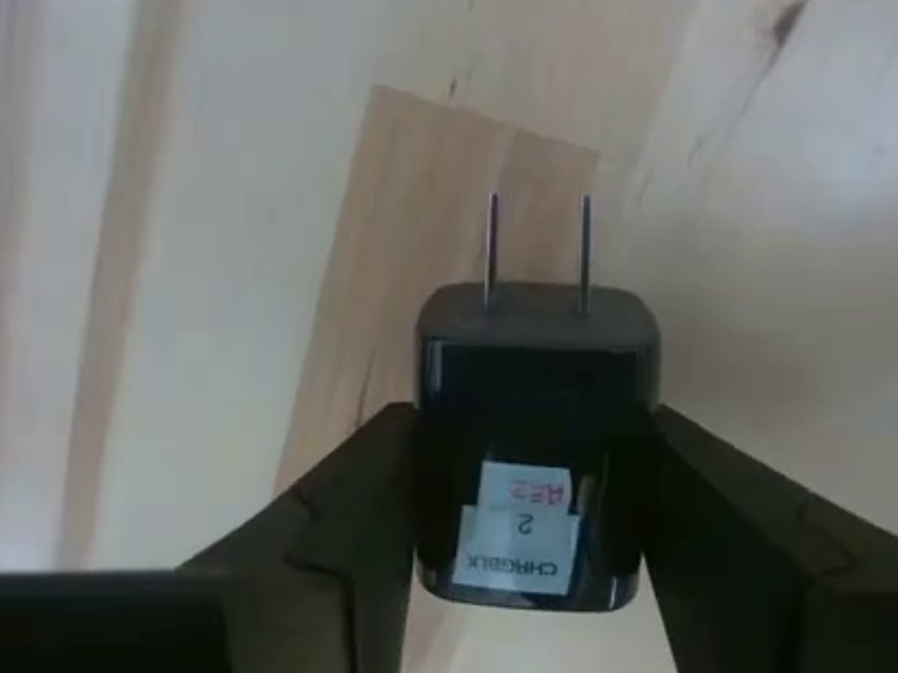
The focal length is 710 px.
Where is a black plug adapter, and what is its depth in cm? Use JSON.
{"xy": [538, 350], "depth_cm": 8.9}
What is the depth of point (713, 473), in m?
0.079
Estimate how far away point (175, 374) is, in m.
0.135
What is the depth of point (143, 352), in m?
0.135
